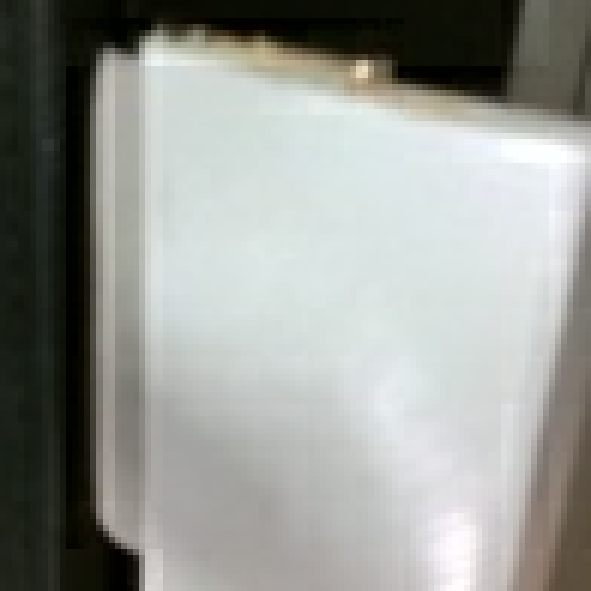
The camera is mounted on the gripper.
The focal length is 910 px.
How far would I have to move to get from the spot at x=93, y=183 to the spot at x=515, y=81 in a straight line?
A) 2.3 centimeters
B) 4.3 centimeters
B
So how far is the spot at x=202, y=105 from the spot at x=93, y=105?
1.7 centimeters
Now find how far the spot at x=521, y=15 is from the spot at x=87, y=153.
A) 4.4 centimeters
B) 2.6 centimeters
A
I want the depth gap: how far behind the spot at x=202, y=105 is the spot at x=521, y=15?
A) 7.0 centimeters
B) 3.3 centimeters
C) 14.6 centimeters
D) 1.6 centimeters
B
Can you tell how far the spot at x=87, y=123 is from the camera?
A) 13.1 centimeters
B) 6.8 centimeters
B
